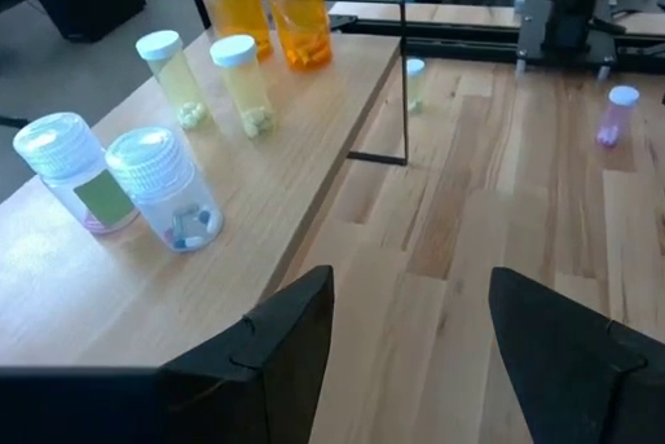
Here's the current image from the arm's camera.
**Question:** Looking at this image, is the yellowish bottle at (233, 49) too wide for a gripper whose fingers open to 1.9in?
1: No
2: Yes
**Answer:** 1

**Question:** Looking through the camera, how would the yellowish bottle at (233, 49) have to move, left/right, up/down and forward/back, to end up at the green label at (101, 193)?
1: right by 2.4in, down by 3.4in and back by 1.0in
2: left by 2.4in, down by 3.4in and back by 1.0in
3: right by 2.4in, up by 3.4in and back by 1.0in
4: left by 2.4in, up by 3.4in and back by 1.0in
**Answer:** 2

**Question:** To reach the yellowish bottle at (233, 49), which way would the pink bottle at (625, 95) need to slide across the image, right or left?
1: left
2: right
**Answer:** 1

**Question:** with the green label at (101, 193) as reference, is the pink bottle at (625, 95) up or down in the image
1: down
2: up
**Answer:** 2

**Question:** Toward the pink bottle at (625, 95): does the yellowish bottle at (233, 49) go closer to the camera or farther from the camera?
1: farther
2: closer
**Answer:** 1

